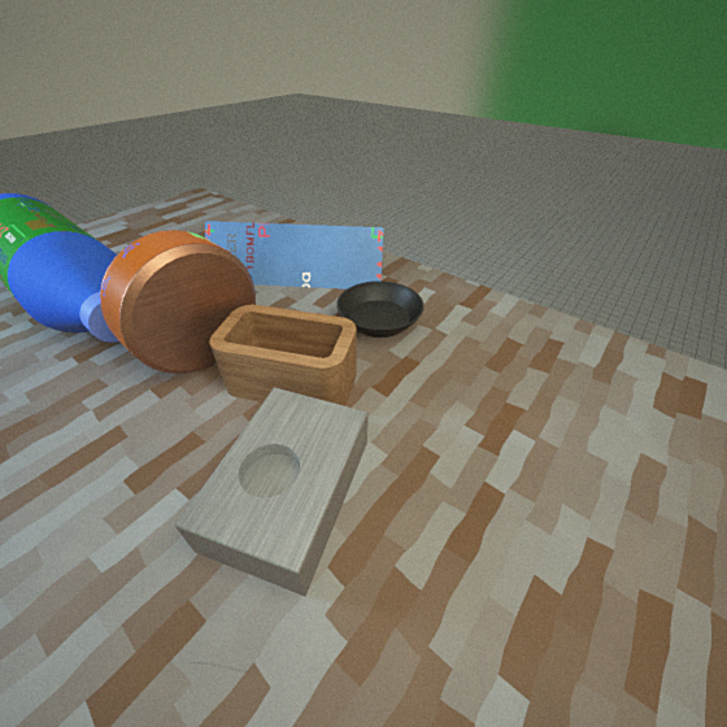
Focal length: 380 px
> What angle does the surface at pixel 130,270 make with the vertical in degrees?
57
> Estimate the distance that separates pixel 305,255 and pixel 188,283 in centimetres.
13.6
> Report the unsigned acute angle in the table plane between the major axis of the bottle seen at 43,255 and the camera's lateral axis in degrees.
41
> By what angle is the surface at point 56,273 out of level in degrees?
37
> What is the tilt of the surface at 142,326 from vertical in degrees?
0
